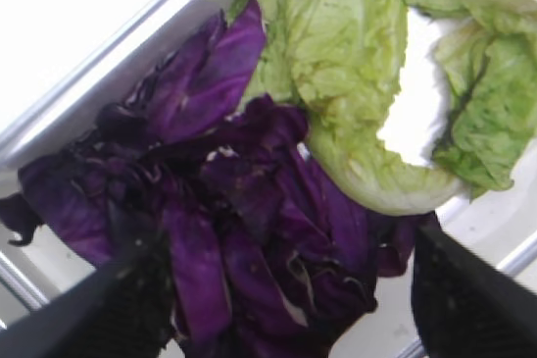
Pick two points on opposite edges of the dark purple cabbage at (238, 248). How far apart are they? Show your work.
Real size ≈ 11.6 cm
Edges: (118, 104), (327, 355)
Apparent size = √((327 - 118)² + (355 - 104)²) = 327 px
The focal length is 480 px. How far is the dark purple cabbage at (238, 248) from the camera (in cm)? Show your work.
Distance = focal length × real size / apparent size = 480 × 11.6 / 327 = 17.0 cm
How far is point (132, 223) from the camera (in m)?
0.170
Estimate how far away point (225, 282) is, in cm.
17.2
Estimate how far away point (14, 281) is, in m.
0.180
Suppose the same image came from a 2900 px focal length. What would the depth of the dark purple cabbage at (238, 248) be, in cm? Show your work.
Distance = focal length × real size / apparent size = 2900 × 11.6 / 327 = 102.9 cm
